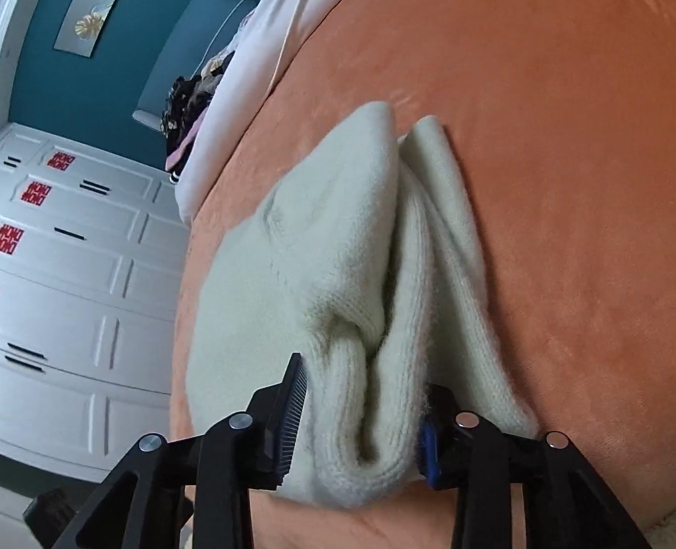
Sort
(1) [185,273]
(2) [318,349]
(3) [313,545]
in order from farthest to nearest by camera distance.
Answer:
(1) [185,273] → (3) [313,545] → (2) [318,349]

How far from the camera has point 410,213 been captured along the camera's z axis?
0.425 feet

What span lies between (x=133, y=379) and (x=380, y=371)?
1.493 meters

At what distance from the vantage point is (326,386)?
0.097 meters

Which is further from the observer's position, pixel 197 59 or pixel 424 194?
pixel 197 59

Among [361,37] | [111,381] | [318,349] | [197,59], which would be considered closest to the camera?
[318,349]

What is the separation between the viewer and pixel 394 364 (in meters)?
0.097

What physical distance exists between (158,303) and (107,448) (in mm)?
808

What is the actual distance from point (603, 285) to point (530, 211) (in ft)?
0.153

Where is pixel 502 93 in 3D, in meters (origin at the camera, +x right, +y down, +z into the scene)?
(0.093, -0.107, 0.139)

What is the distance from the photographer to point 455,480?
0.061 meters

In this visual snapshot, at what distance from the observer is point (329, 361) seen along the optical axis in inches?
4.06

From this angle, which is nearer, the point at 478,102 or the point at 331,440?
the point at 331,440

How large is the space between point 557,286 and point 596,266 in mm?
19

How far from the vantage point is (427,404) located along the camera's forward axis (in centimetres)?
8.7

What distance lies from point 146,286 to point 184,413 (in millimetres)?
1222

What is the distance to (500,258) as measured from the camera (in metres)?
0.121

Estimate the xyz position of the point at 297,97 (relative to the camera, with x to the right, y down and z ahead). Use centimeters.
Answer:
(-7.7, -32.2, 49.8)

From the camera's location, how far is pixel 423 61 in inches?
8.29

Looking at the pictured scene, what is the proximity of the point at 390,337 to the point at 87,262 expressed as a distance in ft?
5.922

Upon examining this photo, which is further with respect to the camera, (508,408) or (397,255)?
(397,255)

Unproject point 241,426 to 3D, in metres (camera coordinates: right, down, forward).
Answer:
(-0.026, 0.040, 0.073)

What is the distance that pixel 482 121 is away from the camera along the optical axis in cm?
14.7
